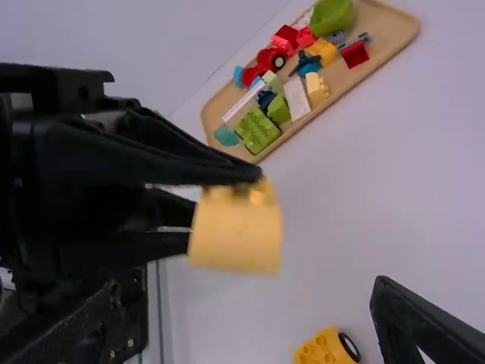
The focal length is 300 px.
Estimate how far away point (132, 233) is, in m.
0.123
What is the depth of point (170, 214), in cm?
16.6
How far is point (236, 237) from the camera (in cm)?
10.4
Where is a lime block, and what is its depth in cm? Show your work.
Pixel: (257, 130)
Edges: (243, 143), (269, 119)
Span in the image = sqrt((269 - 243)^2 + (143 - 119)^2) = 35 px
True span ≈ 5.8 cm
Depth = focal length * true span / span in the image = 300 * 5.8 / 35 = 49.7 cm
